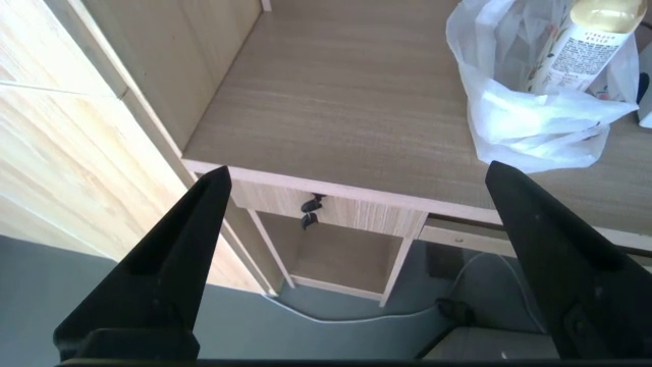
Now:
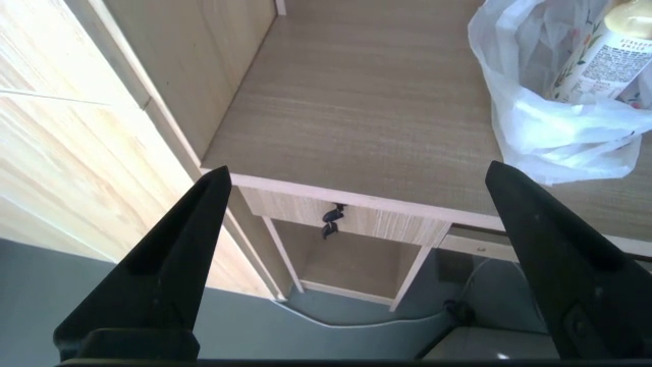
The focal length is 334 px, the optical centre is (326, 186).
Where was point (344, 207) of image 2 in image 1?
[323, 197]
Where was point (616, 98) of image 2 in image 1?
[586, 90]
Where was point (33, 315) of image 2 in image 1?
[26, 310]
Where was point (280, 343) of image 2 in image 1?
[271, 337]
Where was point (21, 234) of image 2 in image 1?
[14, 229]
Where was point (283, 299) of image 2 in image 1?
[274, 294]
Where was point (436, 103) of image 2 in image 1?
[414, 96]
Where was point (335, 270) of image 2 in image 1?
[325, 265]
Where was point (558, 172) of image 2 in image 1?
[527, 162]
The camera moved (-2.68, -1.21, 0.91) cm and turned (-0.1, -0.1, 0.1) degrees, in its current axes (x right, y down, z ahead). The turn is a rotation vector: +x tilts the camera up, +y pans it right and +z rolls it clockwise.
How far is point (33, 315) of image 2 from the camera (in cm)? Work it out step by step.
Same point in image 1: (26, 310)
Lens distortion: small
Corrected for the turn = (26, 310) rotated by (0.1, 0.1, -0.1) degrees = (27, 310)
Disparity in x = 27 - 33 = -6 px, too small to triangulate
Depth ≈ 100.6 cm
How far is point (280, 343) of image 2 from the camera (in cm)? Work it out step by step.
Same point in image 1: (271, 337)
Lens distortion: small
Corrected for the turn = (271, 337) rotated by (0.1, 0.1, -0.1) degrees = (272, 336)
Disparity in x = 272 - 280 = -8 px, too small to triangulate
Depth ≈ 93.9 cm
